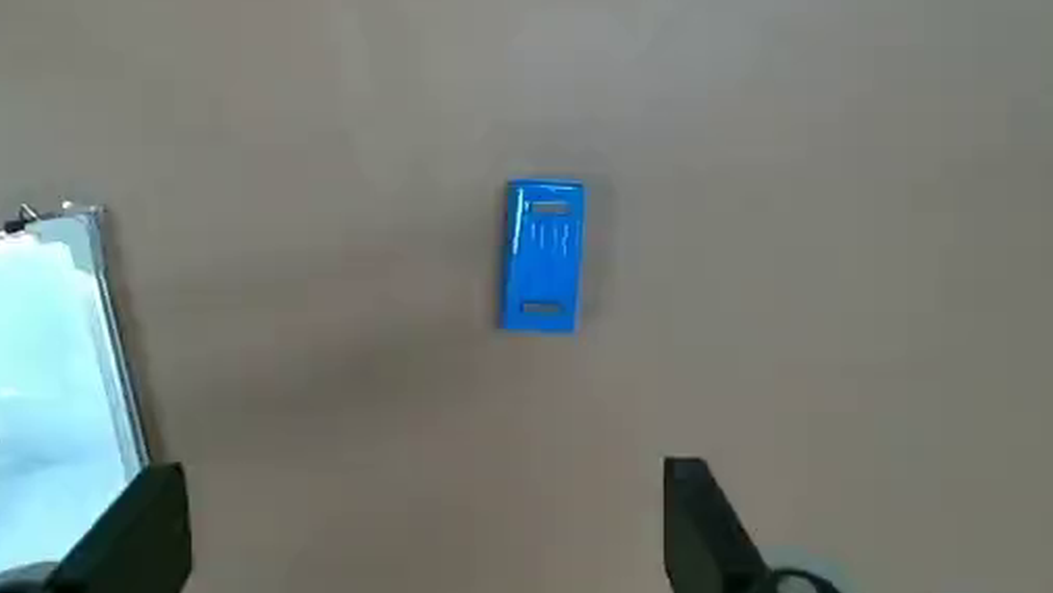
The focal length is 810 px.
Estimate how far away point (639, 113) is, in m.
0.59
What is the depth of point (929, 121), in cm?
59.2
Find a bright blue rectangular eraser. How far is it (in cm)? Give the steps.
Pixel: (546, 209)
Endpoints: (539, 332), (547, 182)
Size in the image = √((547 - 539)² + (332 - 182)²) = 150 px
Physical size ≈ 10.7 cm
Distance from the camera = focal length · physical size / size in the image = 810 · 10.7 / 150 = 57.8 cm
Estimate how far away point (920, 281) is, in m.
0.60
